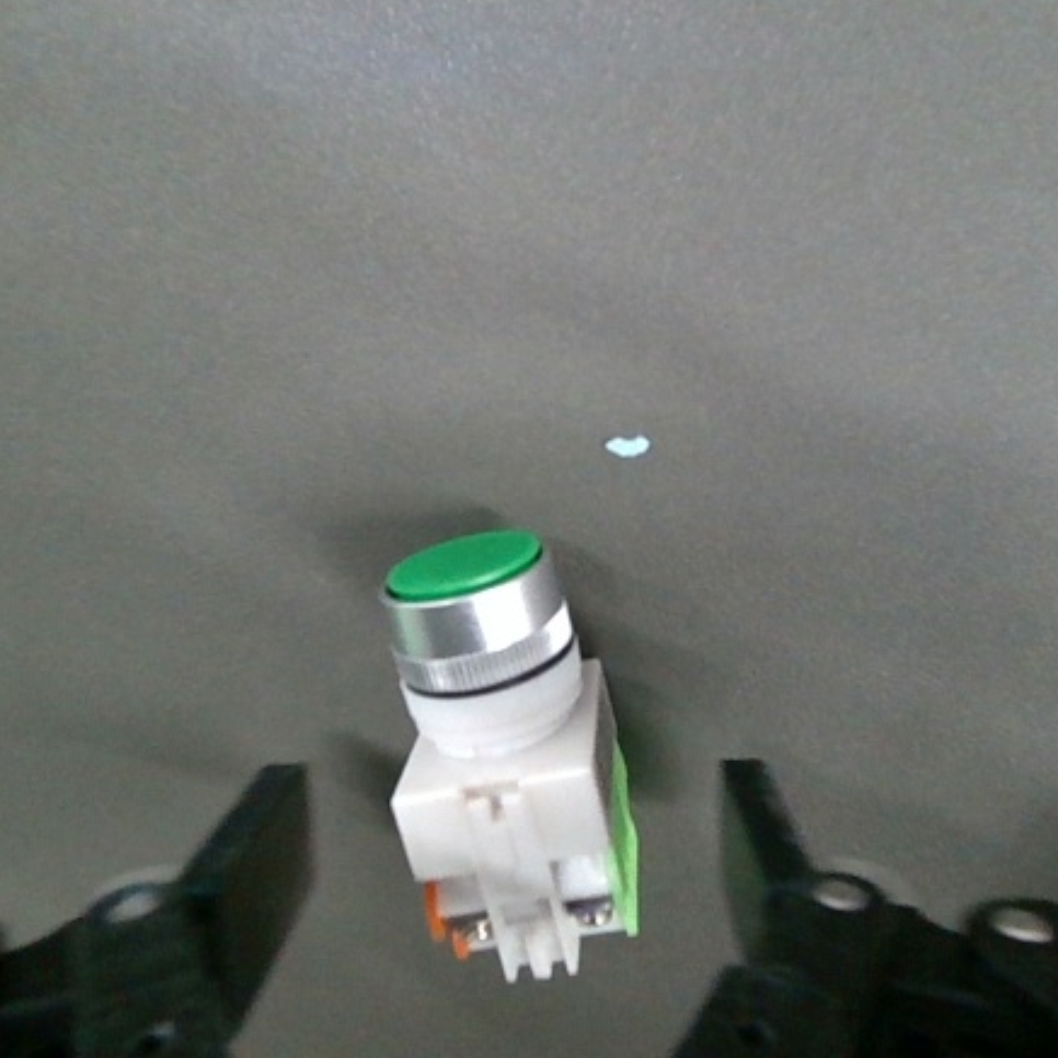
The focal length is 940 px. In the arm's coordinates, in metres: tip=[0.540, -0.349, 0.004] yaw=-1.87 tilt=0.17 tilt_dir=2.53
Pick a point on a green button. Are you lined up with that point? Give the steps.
Green button: at (504, 751)
Where the gripper would land: (517, 842)
Error right in the image ≈ 0.002 m
Error up in the image ≈ 0.029 m
Image right, in the arm's axes = (cos(yaw), sin(yaw)) = (cos(-1.87), sin(-1.87)) = (-0.295, -0.956)
Image up, in the arm's axes = (-sin(yaw), cos(yaw)) = (0.956, -0.295)
Move = error right · image right + error up · image up = 0.002 · (-0.295, -0.956) + 0.029 · (0.956, -0.295) = (0.027, -0.010) m
Target = tip + move = (0.540, -0.349) + (0.027, -0.010) = (0.567, -0.359) m
Distance to move = √(0.027² + (-0.010)²) = 0.029 m
Lined up (within 0.02 m)? 0.029 ≥ 0.02, so no
